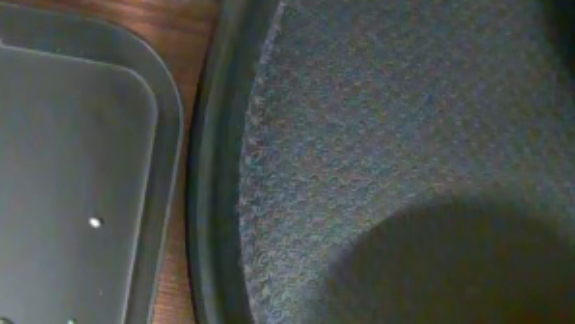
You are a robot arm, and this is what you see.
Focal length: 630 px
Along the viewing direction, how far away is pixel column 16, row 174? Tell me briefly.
It's roughly 0.197m from the lens.

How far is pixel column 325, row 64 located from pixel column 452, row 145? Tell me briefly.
About 0.052m, straight-line.

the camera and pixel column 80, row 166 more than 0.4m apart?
No

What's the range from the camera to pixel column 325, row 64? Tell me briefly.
Roughly 0.204m.

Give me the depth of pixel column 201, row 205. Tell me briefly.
I'd estimate 0.193m.

